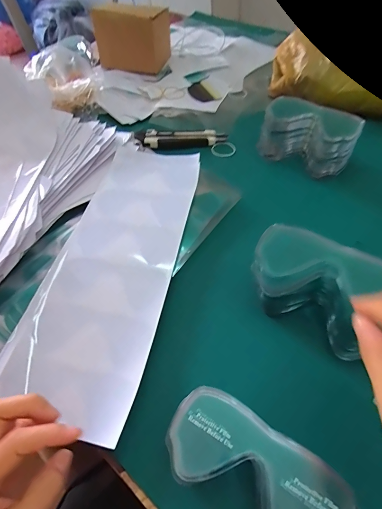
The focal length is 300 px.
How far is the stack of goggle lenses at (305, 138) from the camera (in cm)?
46.6
